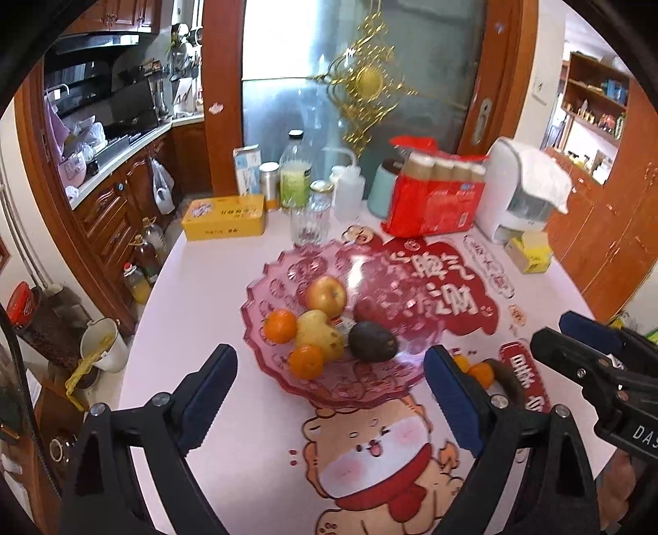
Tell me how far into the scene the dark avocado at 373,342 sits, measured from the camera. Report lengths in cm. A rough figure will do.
Somewhere near 30 centimetres.
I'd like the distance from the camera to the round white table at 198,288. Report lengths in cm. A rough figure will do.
The depth is 42 centimetres.
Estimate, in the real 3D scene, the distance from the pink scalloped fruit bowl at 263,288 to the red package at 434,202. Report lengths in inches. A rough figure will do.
Around 16 inches, point to point.
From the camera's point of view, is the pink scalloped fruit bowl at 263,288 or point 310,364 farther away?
the pink scalloped fruit bowl at 263,288
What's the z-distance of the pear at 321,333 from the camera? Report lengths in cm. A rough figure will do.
30 centimetres or so.
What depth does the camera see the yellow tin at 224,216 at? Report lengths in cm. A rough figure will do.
49 centimetres from the camera.
